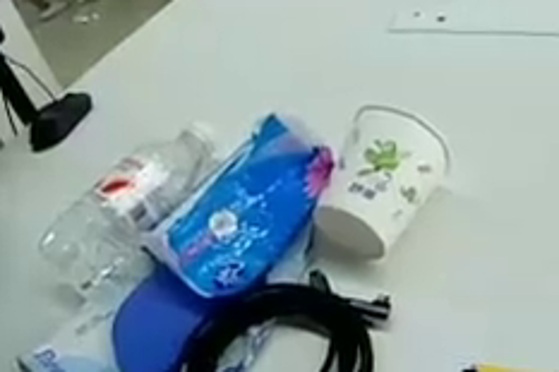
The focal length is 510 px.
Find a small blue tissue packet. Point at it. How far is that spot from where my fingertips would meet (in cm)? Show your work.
Where the fingertips would meet: pixel (247, 338), depth ≈ 12.8 cm
Small blue tissue packet: pixel (226, 236), depth ≈ 33.5 cm
Forward = object depth - fingertip depth = 33.5 - 12.8 = 20.7 cm
Right of the fingertips ≈ 0.3 cm
Down from the fingertips ≈ 1.5 cm
Total distance = sqrt(forward^2 + right^2 + down^2) = sqrt(20.7^2 + 0.3^2 + 1.5^2) = 20.8 cm
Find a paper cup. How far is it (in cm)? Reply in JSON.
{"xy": [392, 162], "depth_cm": 29.5}
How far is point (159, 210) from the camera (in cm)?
38.4
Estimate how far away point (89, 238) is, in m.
0.391
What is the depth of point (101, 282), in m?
0.361
